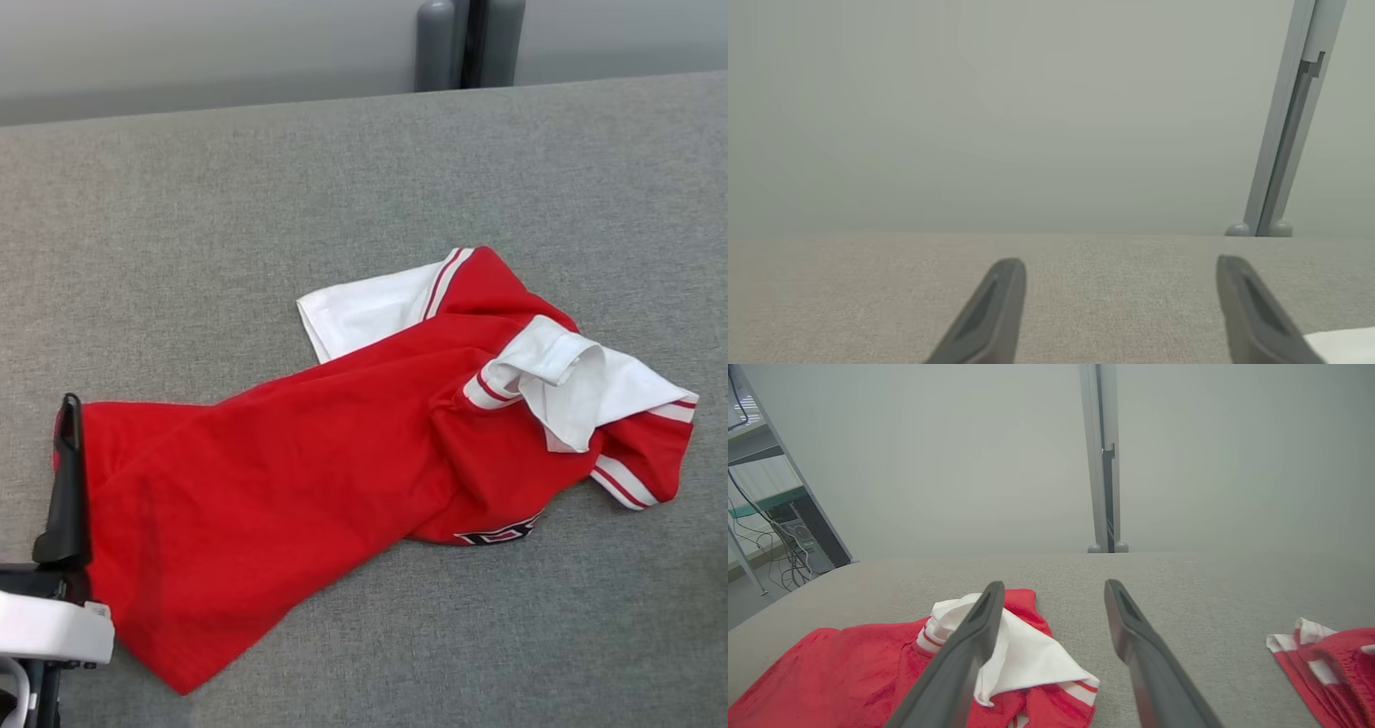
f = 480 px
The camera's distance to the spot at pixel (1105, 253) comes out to 38.6 centimeters.
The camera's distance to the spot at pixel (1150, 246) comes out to 39.9 centimeters.
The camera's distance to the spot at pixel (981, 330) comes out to 8.5 centimeters.
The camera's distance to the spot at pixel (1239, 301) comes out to 8.6 centimeters.
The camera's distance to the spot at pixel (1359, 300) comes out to 32.1 centimeters.
